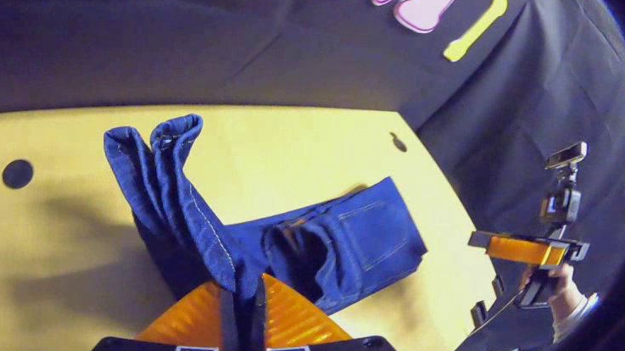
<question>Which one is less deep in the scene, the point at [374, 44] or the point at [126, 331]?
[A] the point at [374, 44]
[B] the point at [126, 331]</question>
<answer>B</answer>
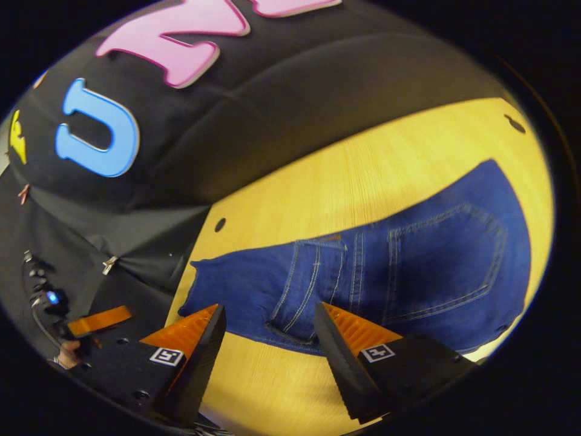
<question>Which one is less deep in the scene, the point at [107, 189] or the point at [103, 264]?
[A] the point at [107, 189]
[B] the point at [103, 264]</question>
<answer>A</answer>
